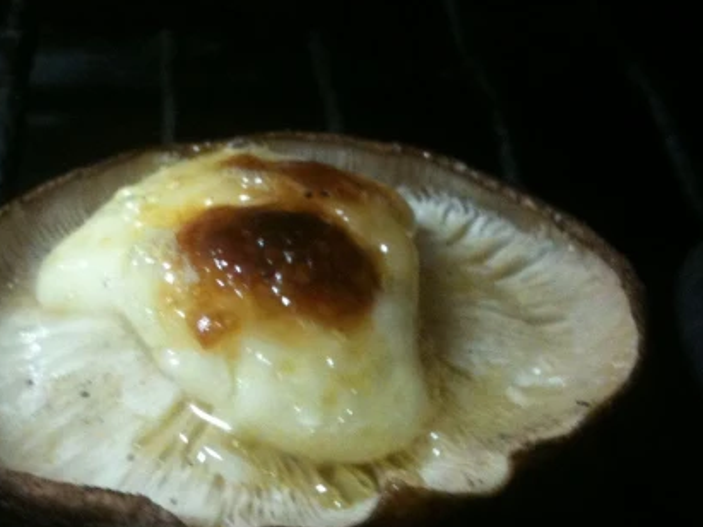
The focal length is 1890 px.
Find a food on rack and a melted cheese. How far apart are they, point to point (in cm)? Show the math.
Food on rack: at (259, 346), depth ≈ 23.6 cm
Melted cheese: at (262, 298), depth ≈ 23.8 cm
Gap across the image ≈ 0.6 cm
Depth gap = 23.8 - 23.6 = 0.2 cm
Total distance = √(gap across the image² + depth gap²) = √(0.6² + 0.2²) = 0.6 cm
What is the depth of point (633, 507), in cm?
29.1
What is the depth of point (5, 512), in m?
0.229
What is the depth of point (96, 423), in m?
0.244
